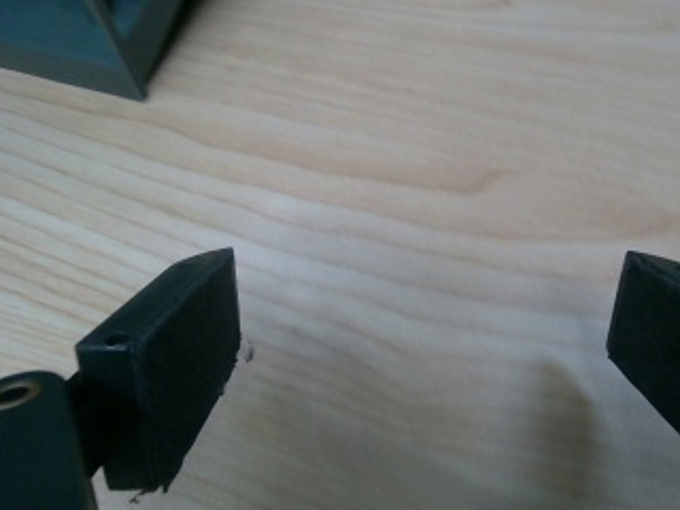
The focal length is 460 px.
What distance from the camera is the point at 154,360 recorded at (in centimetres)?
6.6

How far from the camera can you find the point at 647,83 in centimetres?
15.8

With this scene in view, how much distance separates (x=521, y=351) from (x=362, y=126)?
90 millimetres

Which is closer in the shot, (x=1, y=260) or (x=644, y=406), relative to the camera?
(x=644, y=406)

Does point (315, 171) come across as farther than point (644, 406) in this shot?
Yes

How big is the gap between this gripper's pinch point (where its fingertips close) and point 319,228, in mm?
38

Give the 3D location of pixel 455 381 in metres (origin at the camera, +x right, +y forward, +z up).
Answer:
(0.028, 0.110, -0.031)

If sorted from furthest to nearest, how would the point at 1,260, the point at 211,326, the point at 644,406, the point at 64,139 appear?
the point at 64,139 > the point at 1,260 > the point at 644,406 > the point at 211,326

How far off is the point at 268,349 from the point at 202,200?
2.14 inches

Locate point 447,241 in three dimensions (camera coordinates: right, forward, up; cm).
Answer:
(3.1, 13.1, 0.4)

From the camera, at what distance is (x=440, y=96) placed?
0.162 metres

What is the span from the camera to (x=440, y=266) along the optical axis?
12.7 cm

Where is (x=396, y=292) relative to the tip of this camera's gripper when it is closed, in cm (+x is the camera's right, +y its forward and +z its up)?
(-0.3, 1.2, -0.4)

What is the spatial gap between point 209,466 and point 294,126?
0.351 ft

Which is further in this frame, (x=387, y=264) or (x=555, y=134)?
(x=555, y=134)

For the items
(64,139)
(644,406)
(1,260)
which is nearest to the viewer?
(644,406)

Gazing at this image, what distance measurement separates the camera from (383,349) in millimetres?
116

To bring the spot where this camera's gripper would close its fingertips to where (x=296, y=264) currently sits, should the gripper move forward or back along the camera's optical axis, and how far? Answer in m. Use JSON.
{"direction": "forward", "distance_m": 0.019}

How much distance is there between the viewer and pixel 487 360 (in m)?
0.112

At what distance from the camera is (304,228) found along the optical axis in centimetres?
13.7

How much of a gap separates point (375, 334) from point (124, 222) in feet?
0.274

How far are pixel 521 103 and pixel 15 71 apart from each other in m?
0.190

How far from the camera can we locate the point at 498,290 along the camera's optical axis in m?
0.122

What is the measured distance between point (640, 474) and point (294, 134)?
0.444 feet

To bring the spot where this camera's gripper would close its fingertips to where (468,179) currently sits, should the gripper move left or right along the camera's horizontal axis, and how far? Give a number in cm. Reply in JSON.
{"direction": "right", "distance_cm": 2.2}

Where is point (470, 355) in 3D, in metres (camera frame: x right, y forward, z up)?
(0.033, 0.113, -0.025)

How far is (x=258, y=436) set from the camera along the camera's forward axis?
10.8 centimetres
